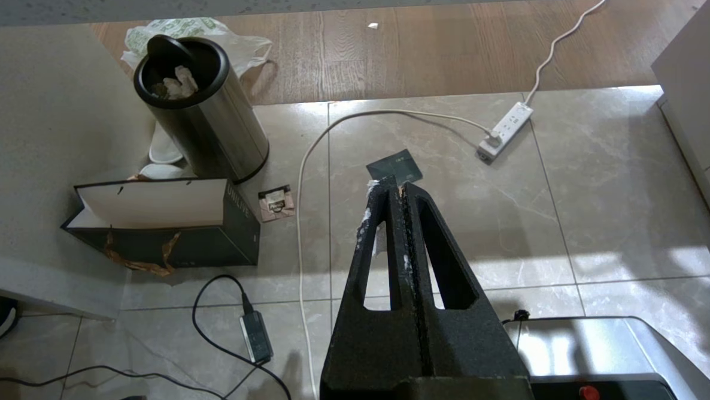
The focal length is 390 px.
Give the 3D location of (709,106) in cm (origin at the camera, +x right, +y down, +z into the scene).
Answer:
(88.7, -23.3, 94.0)

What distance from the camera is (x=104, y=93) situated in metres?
0.957

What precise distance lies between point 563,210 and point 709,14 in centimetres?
58.1

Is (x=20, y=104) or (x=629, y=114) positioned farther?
(x=629, y=114)

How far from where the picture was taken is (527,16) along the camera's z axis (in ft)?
4.533

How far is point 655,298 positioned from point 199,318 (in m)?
1.134

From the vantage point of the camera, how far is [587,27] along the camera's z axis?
4.405ft

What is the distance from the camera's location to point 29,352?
0.973 m

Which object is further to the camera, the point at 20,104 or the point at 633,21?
the point at 633,21

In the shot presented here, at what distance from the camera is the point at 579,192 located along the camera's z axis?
3.483 ft

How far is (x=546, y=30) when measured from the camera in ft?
4.417

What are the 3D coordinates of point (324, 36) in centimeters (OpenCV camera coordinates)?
(-11.5, -58.2, 138.1)

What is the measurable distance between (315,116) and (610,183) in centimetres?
88.6

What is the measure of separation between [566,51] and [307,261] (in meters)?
1.110

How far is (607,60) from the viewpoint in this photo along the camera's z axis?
4.165 ft

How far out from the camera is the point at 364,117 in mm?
1210

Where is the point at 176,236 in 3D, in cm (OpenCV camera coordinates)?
(-37.3, 7.5, 80.2)

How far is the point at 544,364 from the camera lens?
0.645 meters

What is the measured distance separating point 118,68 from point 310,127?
1.731ft

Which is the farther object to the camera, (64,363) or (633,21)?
(633,21)

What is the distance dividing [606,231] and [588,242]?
61 millimetres
